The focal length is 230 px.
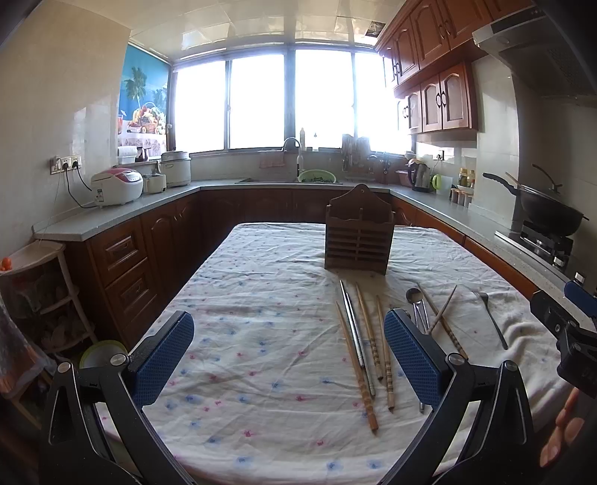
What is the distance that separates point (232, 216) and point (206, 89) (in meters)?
1.622

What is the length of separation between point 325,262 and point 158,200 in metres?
1.103

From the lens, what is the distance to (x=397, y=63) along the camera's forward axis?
1.313 meters

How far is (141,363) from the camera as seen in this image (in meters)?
0.062

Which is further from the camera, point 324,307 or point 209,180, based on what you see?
point 209,180

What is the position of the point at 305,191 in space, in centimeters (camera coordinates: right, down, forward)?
(13.2, -38.2, 162.4)

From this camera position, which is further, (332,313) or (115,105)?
(115,105)

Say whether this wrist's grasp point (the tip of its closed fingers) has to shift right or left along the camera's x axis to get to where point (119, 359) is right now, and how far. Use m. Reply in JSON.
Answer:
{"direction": "left", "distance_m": 0.061}

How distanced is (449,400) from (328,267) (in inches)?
18.77

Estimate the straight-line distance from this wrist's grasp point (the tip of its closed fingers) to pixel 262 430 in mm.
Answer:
160

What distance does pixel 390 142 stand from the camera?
6.764 ft

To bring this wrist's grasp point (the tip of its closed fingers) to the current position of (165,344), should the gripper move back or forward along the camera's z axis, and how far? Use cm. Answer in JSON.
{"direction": "back", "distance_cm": 5.3}

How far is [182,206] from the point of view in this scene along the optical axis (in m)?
1.459

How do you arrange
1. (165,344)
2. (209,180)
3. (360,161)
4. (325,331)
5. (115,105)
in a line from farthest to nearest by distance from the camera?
(209,180) → (360,161) → (115,105) → (325,331) → (165,344)

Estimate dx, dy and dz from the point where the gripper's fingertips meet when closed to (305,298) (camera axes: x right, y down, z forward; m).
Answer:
(0.033, 0.061, 0.276)

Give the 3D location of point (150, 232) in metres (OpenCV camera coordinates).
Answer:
(-0.757, -0.066, 1.120)

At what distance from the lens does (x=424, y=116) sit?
4.293 ft

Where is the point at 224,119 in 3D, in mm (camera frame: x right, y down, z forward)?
(-681, -1353, 2156)

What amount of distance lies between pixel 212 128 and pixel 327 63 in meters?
1.443

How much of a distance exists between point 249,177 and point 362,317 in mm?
2034

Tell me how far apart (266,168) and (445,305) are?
2.031 meters

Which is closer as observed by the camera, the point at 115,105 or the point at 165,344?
the point at 165,344

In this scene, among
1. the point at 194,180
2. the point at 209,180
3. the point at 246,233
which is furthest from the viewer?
the point at 194,180

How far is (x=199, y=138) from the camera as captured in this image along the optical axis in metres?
2.255

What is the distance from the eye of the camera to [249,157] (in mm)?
2120

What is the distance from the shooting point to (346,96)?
1980 millimetres

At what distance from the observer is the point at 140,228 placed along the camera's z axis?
40.18 inches
